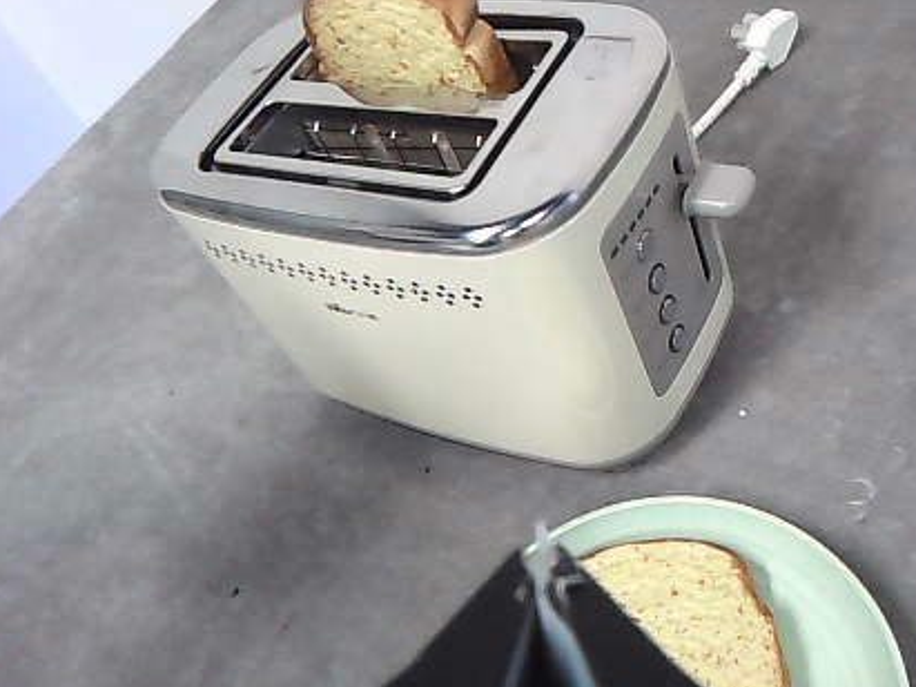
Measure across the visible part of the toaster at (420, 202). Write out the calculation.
Actual span ≈ 28.6 cm
Opposite edges: (156, 153), (726, 260)
Span in pixels = sqrt((726 - 156)^2 + (260 - 153)^2) = 580 px
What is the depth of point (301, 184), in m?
0.442
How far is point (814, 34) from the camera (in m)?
0.687
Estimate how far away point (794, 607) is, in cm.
43.9
